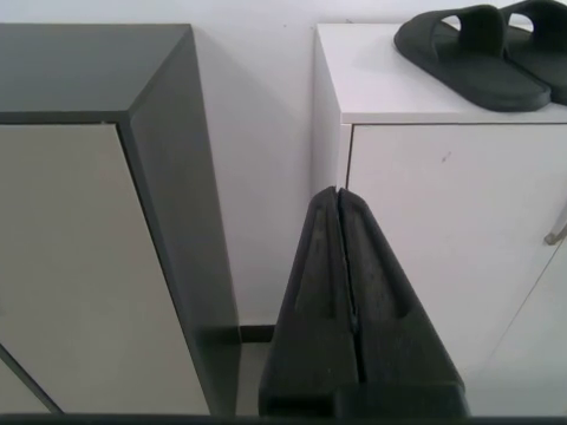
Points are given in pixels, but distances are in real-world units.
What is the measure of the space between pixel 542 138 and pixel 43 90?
37.4 centimetres

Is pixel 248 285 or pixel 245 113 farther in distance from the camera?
pixel 248 285

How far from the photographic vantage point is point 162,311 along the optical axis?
1.334 feet

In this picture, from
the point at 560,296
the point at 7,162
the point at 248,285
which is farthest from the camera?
the point at 248,285

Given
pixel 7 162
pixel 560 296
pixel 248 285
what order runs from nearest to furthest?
pixel 7 162
pixel 560 296
pixel 248 285

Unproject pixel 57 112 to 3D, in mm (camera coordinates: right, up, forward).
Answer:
(-149, 66, 264)

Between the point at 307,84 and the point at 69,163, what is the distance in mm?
300

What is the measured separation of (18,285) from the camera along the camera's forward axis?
0.372 metres

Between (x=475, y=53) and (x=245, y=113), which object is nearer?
(x=475, y=53)

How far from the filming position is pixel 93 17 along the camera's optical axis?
0.423 metres

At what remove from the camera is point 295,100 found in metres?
0.497

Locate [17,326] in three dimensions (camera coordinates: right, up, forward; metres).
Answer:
(-0.281, -0.121, 0.422)

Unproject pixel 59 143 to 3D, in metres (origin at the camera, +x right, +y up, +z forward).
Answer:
(-0.150, 0.047, 0.269)

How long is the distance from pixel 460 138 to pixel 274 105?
0.279m

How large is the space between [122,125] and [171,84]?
0.113 m

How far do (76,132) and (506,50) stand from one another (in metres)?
0.349

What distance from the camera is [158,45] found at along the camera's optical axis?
1.174 feet

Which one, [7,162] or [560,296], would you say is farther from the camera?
[560,296]

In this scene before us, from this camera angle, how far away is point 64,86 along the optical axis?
298mm

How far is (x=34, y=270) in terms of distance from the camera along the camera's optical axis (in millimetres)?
359

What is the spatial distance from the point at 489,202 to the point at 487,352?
321mm

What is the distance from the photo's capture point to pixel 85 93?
28.8 centimetres

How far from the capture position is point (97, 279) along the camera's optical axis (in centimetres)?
36.8
